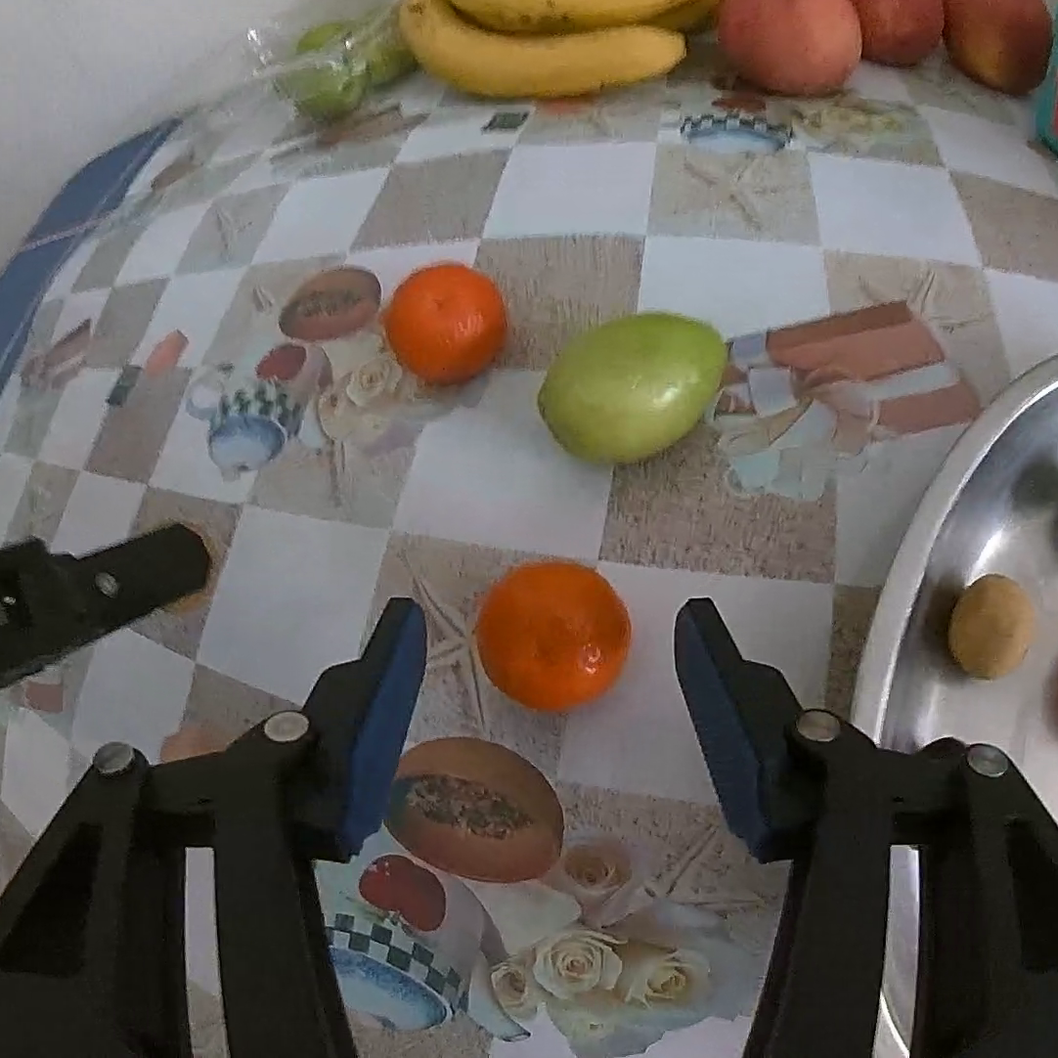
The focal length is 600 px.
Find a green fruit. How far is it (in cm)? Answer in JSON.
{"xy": [632, 386], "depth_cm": 15.1}
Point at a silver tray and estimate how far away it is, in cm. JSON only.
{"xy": [989, 414], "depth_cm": 12.3}
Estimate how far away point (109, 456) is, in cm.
24.2
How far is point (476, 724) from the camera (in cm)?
15.4
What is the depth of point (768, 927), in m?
0.110
